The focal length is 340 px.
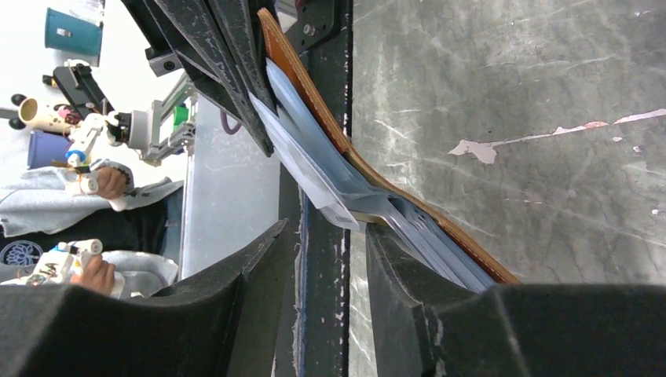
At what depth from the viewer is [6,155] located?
2.000 m

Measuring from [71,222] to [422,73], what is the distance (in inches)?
45.53

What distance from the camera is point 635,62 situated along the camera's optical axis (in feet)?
0.514

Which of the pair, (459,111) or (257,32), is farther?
(459,111)

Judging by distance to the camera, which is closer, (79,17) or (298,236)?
(298,236)

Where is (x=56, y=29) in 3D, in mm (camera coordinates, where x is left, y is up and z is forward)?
(1827, 1019, 2184)

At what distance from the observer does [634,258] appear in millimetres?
151

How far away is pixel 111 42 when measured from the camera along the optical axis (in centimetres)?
211.1

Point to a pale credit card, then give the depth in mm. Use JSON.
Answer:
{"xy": [310, 169], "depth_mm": 126}

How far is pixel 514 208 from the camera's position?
19.4 centimetres

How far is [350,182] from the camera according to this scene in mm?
125

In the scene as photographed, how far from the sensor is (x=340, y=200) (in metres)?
0.130

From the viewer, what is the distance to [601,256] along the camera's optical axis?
0.161 meters

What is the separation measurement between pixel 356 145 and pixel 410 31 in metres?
0.103

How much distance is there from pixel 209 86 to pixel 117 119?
2.861 feet

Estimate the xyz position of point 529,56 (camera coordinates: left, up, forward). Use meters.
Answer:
(-0.110, 0.075, 0.195)

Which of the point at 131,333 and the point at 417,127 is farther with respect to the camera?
the point at 417,127

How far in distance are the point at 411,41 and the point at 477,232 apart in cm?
15.6

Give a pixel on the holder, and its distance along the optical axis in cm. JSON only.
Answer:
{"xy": [314, 102], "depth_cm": 11.9}
